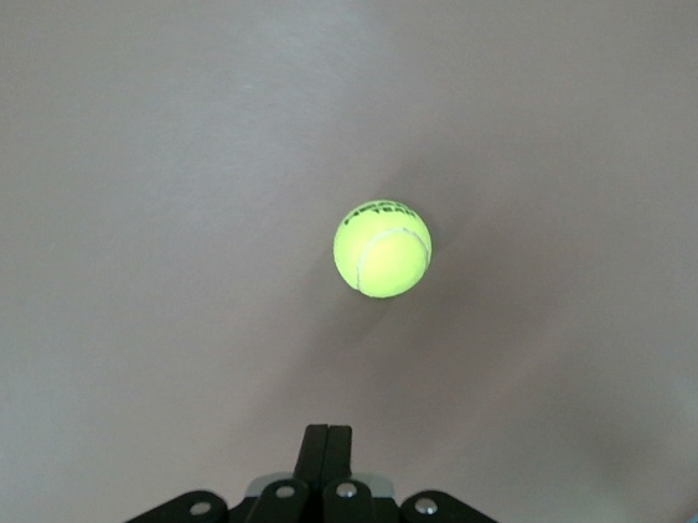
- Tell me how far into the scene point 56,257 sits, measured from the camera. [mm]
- About 350 mm.
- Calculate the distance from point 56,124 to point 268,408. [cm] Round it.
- Estimated: 26 cm.
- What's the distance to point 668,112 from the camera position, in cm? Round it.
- 36 cm from the camera.
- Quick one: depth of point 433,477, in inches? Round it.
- Depth: 16 in.
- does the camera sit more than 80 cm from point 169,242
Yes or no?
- no
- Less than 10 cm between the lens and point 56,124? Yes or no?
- no
